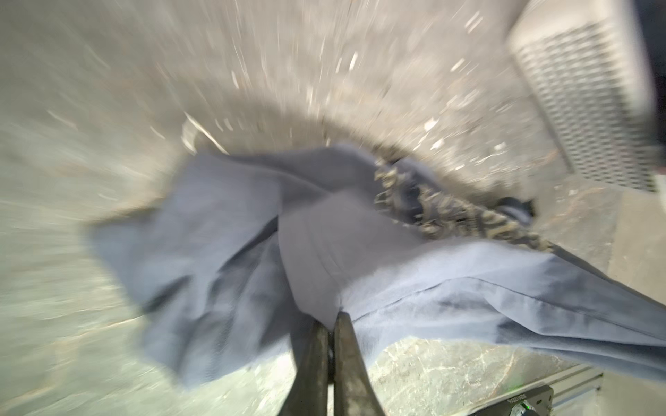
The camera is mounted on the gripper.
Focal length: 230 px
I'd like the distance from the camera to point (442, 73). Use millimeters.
Its depth is about 288 millimeters.
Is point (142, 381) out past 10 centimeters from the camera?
yep
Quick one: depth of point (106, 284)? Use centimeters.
I'd estimate 18.5 centimeters.
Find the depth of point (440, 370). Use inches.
Roughly 12.9 inches.
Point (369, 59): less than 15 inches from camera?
yep
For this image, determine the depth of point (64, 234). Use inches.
Its depth is about 6.8 inches.
